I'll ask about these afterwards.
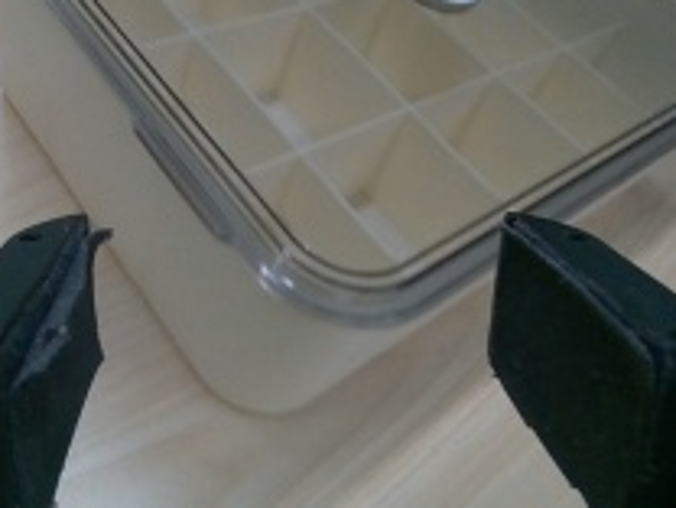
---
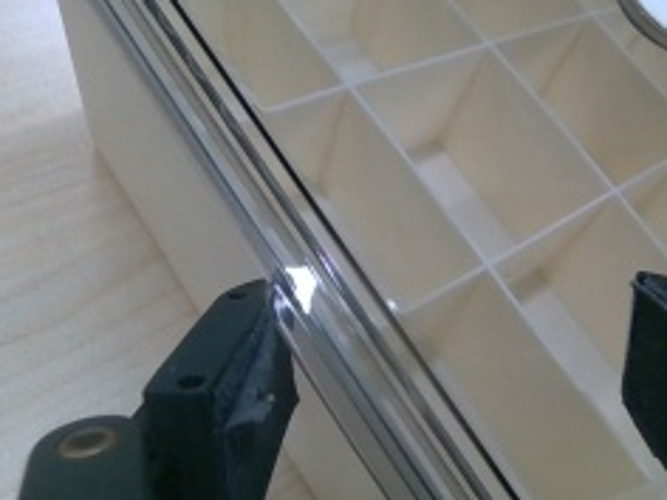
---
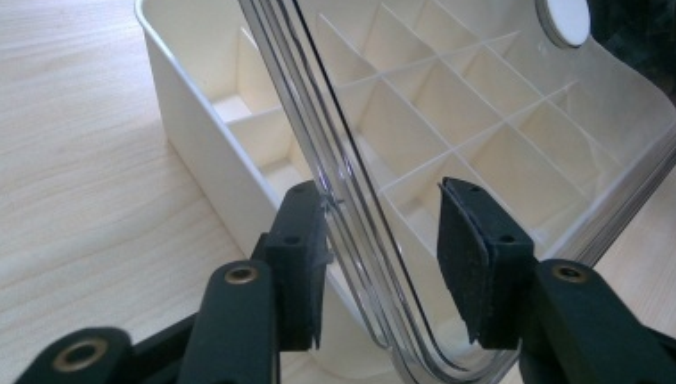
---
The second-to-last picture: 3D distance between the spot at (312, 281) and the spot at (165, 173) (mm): 74
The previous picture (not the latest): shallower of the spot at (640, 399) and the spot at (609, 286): spot at (640, 399)
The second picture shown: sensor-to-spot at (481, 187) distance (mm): 223
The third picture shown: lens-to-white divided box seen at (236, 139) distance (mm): 126
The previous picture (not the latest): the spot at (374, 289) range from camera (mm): 88
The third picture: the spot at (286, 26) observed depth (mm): 84
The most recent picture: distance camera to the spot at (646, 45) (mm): 253
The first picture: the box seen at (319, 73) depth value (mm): 294
